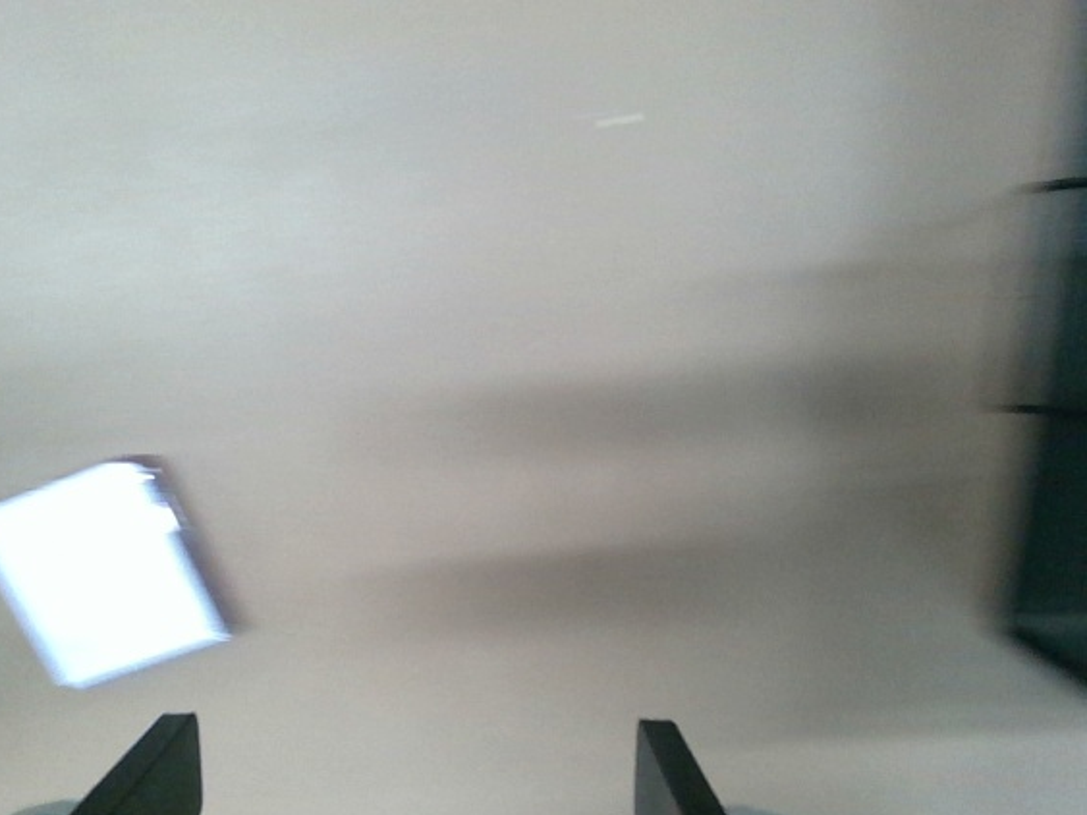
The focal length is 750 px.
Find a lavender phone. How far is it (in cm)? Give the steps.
Pixel: (99, 568)
Opposite edges: (59, 477), (141, 667)
Size in the image = sqrt((141 - 59)**2 + (667 - 477)**2) = 207 px
Real size ~ 9.1 cm
Distance = focal length * real size / size in the image = 750 * 9.1 / 207 = 33.0 cm
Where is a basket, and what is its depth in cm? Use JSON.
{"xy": [1049, 485], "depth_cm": 31.1}
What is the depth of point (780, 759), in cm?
35.5
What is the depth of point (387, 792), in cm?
35.5
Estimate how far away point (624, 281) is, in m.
0.302
